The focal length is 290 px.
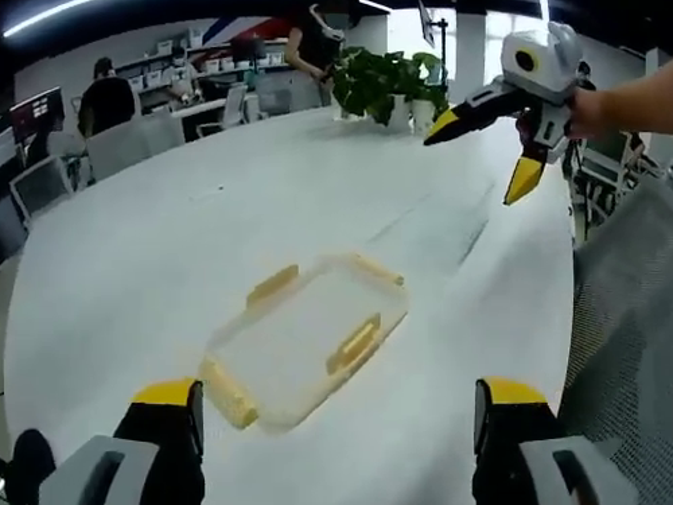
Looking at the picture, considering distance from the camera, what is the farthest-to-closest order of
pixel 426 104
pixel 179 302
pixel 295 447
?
pixel 426 104 → pixel 179 302 → pixel 295 447

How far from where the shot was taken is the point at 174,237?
38.2 cm

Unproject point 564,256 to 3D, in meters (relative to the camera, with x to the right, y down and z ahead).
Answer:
(0.313, 0.006, 0.301)

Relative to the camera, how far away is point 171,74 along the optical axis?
11.028 ft

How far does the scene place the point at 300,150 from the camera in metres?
0.696

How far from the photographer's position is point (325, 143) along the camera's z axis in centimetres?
74.3

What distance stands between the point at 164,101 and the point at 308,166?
4380 mm

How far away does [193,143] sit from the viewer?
3.094 feet

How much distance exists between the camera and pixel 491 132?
0.917 meters

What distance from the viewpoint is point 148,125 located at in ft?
3.308

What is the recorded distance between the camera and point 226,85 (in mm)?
3481

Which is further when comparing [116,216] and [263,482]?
[116,216]

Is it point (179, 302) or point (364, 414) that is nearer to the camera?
point (364, 414)

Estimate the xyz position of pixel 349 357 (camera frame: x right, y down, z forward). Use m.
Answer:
(0.009, 0.076, 0.198)

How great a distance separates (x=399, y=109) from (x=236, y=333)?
2.569ft

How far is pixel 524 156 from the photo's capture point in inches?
8.32

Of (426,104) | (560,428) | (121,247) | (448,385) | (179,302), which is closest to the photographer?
(560,428)

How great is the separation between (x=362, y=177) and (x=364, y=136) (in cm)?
33.6

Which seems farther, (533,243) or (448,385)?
(533,243)

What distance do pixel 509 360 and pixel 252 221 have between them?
1.198 feet

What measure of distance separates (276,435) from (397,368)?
106 millimetres

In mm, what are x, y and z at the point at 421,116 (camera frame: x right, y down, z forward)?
(253, -410, 764)

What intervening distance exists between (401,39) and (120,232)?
226.66 inches
